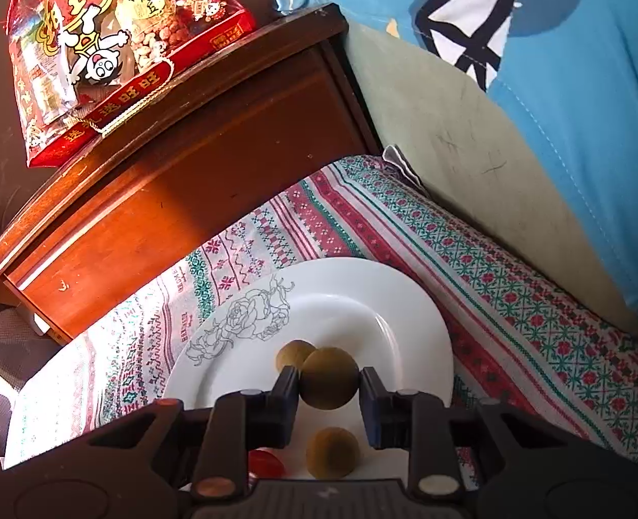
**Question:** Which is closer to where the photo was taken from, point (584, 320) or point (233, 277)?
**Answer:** point (584, 320)

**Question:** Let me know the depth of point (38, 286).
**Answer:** about 360 millimeters

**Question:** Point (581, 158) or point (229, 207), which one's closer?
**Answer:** point (581, 158)

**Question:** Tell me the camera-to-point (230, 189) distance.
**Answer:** about 375 millimeters

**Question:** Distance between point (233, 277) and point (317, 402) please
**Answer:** about 230 millimeters

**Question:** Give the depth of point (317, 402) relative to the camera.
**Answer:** about 134 millimeters

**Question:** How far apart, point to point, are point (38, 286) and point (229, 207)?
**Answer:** about 254 millimeters

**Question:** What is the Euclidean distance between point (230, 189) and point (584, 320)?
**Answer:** about 329 millimeters

